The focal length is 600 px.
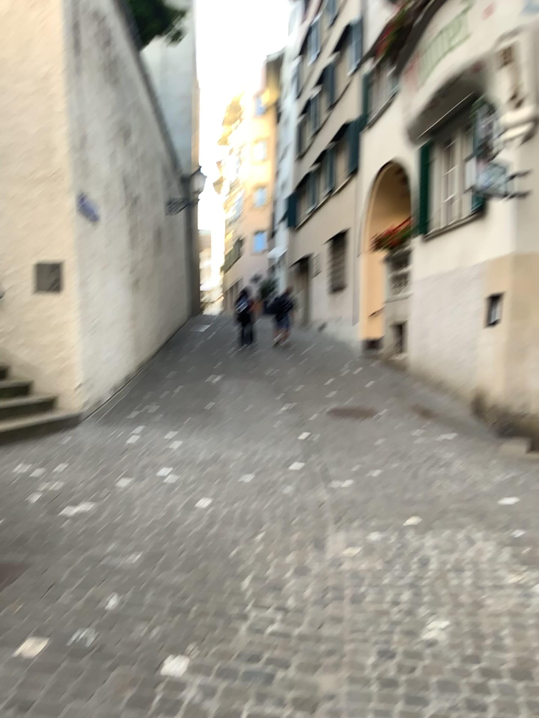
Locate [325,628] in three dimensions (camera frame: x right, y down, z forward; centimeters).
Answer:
(25, 122, 263)

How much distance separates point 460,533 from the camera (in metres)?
3.75

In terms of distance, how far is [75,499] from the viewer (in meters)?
4.21

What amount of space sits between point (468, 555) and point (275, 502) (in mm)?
1347

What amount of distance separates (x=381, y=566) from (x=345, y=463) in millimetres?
1641

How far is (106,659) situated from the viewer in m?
2.30

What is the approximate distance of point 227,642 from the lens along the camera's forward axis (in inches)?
97.5

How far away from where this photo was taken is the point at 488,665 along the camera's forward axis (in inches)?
92.4

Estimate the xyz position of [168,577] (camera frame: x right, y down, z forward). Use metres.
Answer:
(-0.51, 1.15, 3.03)

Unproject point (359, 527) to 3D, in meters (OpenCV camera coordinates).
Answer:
(0.59, 1.14, 3.84)

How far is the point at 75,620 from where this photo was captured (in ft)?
8.44

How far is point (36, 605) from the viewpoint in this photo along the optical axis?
8.79 ft

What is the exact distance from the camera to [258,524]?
382 cm

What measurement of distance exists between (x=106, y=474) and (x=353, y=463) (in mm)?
2037

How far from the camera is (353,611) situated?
2.80m

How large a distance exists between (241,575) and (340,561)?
59 centimetres
